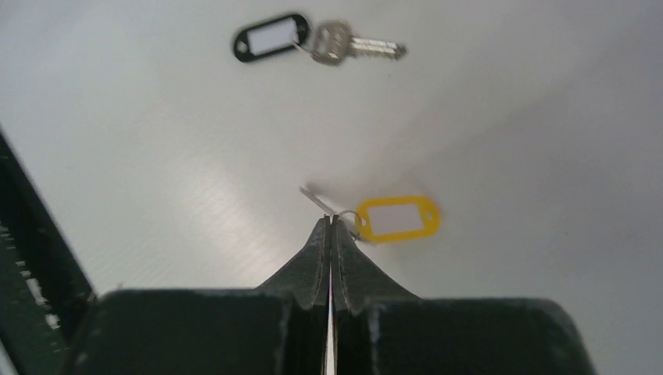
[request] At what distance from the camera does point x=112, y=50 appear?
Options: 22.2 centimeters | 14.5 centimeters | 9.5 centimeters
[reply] 22.2 centimeters
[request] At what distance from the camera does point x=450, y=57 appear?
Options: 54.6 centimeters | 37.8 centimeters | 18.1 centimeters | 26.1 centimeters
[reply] 18.1 centimeters
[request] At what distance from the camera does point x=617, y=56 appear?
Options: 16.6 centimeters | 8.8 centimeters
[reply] 16.6 centimeters
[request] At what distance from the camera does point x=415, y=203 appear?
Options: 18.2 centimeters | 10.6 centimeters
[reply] 18.2 centimeters
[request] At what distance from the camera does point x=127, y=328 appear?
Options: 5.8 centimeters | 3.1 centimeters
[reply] 3.1 centimeters
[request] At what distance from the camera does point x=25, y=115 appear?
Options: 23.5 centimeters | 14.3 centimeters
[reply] 23.5 centimeters
